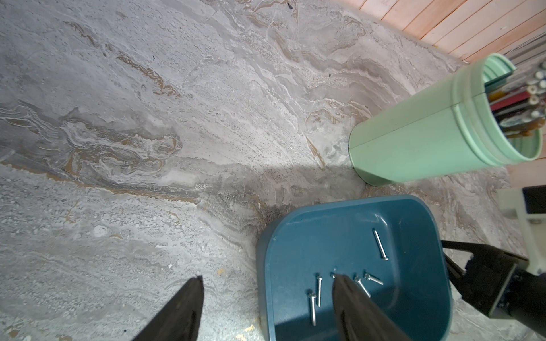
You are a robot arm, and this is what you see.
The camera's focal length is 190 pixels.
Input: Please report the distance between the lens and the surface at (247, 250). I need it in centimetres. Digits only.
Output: 22.2
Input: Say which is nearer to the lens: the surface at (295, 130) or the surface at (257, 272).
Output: surface at (257, 272)
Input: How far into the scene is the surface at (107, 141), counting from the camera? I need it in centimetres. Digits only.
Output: 19.0
